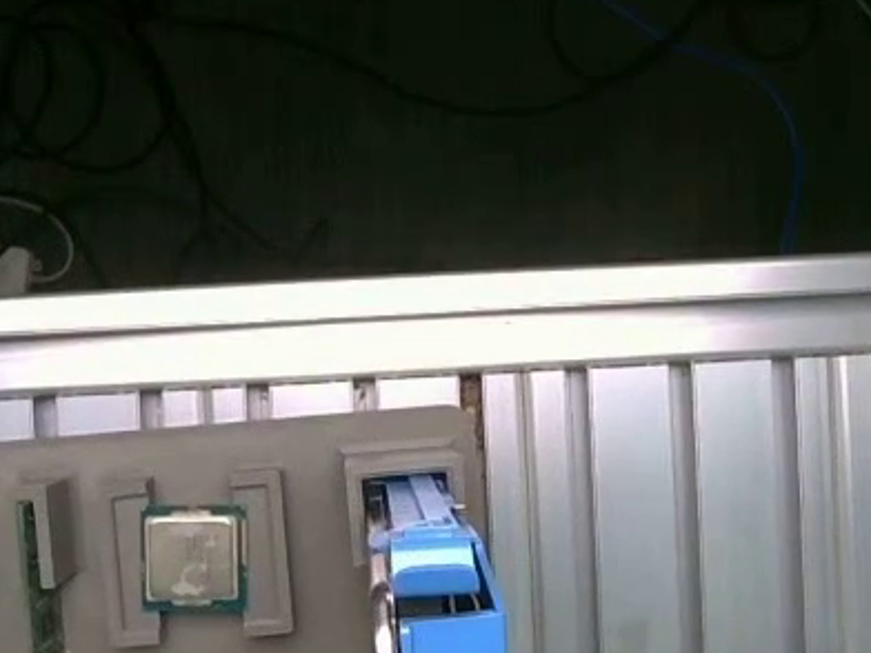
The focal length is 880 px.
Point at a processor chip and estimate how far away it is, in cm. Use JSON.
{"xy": [194, 547], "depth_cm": 30.6}
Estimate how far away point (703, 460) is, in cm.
33.1
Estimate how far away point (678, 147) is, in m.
1.156
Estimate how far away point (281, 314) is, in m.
0.325
